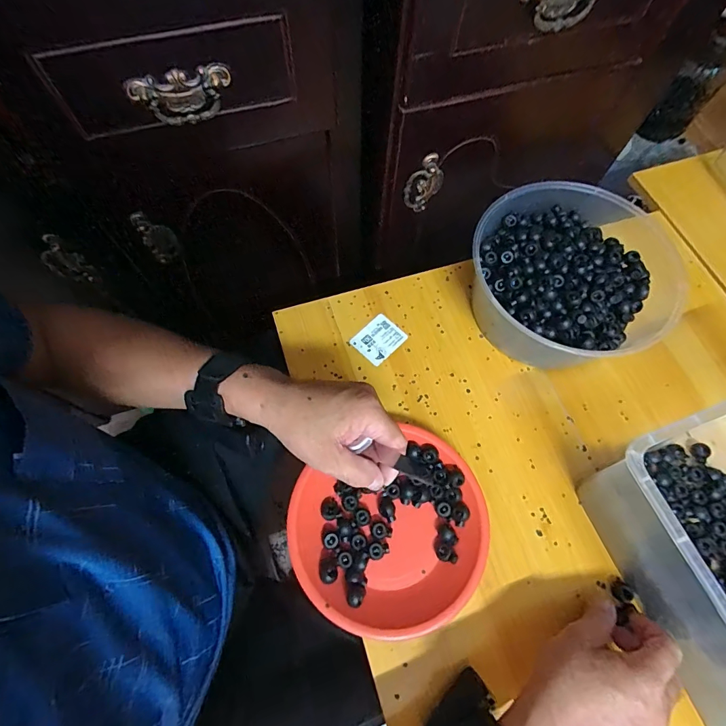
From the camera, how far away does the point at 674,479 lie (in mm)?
430

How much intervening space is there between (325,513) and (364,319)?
0.241 meters

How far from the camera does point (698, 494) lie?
425mm

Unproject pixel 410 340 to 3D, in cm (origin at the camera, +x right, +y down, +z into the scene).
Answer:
(6.1, -2.8, 50.7)

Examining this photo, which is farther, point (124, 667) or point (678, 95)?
point (678, 95)

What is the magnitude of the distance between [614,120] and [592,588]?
0.568m

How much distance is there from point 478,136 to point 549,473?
411 mm

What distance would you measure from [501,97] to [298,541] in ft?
1.693

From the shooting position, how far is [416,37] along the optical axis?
1.185 feet

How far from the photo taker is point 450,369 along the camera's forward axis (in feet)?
1.612

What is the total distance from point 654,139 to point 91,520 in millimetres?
1572

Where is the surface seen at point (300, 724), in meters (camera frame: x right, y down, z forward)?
(-0.063, 0.364, 0.401)

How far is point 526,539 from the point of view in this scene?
0.420 m

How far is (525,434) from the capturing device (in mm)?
462

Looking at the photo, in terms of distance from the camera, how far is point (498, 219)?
0.483 m

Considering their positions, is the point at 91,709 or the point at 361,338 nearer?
the point at 91,709

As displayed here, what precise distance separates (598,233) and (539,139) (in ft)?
0.521

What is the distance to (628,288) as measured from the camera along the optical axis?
463mm

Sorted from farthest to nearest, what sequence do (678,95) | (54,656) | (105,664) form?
(678,95), (105,664), (54,656)

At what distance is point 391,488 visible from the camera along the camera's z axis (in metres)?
0.425

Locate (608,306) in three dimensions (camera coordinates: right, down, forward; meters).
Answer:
(0.277, -0.064, 0.451)

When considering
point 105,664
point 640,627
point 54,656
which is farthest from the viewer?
point 640,627

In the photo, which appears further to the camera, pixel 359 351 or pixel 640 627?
pixel 359 351
